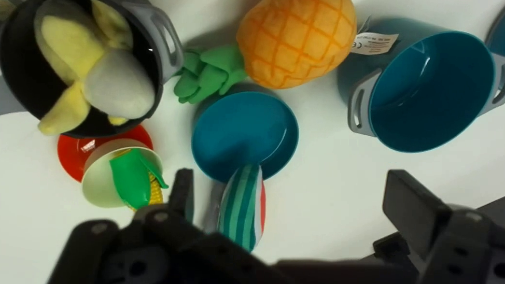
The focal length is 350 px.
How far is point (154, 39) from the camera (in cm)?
25.2
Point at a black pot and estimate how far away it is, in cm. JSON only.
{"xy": [20, 77], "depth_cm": 26.8}
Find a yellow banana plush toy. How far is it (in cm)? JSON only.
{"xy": [72, 48], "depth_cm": 25.5}
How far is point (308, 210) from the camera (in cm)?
46.7
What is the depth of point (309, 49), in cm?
27.1
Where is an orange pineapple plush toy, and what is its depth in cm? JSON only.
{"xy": [300, 36], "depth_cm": 26.7}
